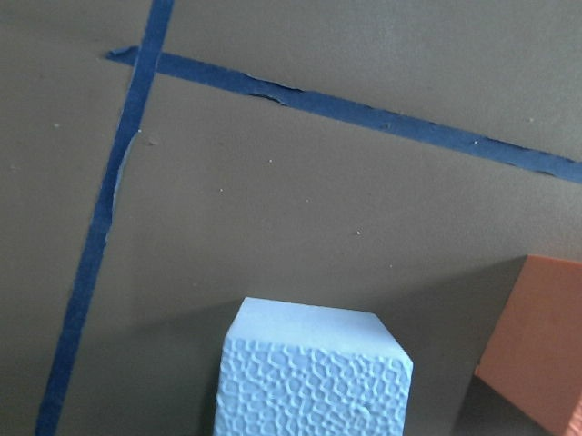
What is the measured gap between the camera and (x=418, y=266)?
19.0 centimetres

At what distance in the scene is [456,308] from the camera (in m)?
0.19

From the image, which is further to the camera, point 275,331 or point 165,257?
point 165,257

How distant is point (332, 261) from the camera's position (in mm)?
190

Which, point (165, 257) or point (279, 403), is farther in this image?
point (165, 257)

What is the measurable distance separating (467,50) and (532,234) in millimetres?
89

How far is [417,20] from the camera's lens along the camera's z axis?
19.1cm

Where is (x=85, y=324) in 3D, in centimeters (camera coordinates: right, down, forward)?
(-9.3, 4.9, 18.9)

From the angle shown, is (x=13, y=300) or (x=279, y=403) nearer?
(x=279, y=403)

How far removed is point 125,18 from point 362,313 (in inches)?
6.69

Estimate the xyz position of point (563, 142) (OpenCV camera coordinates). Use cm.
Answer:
(12.3, -3.4, 19.1)

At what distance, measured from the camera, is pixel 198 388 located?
190 millimetres

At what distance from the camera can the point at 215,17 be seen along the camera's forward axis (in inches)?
7.49

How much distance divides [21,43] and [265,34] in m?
0.11

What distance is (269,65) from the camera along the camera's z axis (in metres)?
0.19

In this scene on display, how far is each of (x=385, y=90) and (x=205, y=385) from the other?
0.513 feet

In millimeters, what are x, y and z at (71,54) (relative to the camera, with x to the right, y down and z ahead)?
(-100, -74, 190)

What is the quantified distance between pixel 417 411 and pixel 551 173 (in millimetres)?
124

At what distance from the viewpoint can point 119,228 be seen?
19.0 centimetres

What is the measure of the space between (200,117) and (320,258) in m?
0.08

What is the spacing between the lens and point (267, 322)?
0.15 metres
